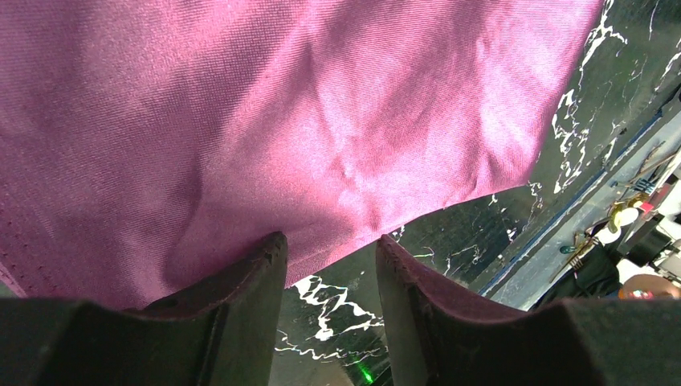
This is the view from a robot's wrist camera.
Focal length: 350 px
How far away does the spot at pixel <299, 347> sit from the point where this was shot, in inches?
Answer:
9.0 in.
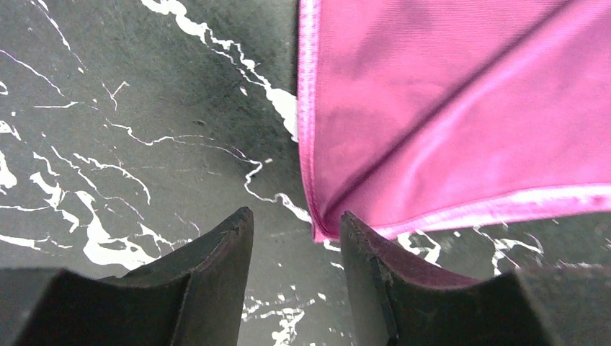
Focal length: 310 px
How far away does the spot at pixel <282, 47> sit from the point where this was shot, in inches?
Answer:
5.2 in.
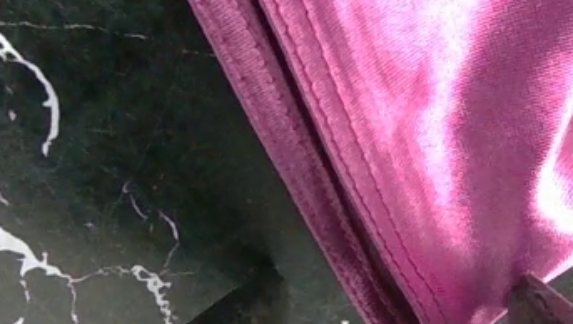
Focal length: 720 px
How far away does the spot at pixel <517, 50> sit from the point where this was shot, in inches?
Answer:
4.7 in.
